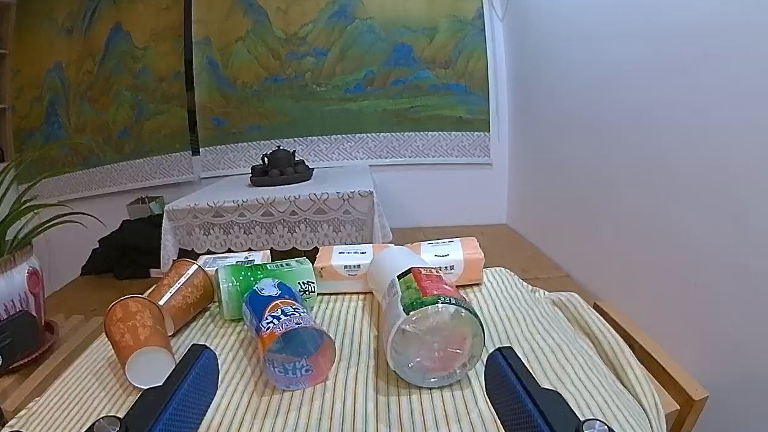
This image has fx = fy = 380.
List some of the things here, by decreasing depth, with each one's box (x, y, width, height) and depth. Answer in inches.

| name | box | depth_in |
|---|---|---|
| black cloth | [81, 214, 82, 66] | 55.5 |
| dark teapot | [261, 145, 35, 28] | 55.1 |
| white lace tablecloth | [162, 165, 230, 105] | 45.6 |
| brown paper cup | [149, 259, 66, 77] | 16.7 |
| brown paper cup | [104, 296, 71, 93] | 12.4 |
| clear plastic jar | [368, 247, 116, 140] | 11.6 |

